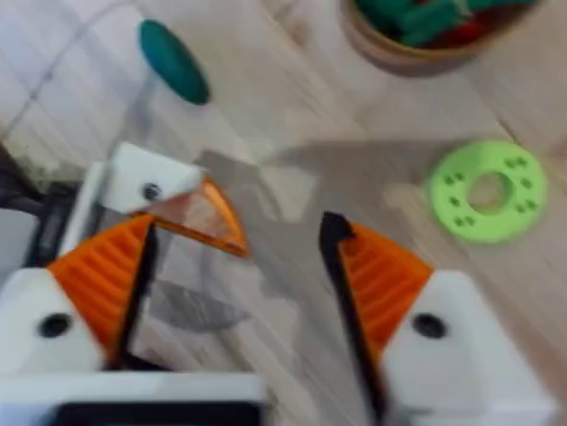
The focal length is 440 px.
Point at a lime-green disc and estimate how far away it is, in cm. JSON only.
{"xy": [493, 156], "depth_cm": 36.5}
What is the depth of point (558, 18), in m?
0.360
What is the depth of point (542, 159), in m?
0.376
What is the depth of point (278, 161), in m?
0.415
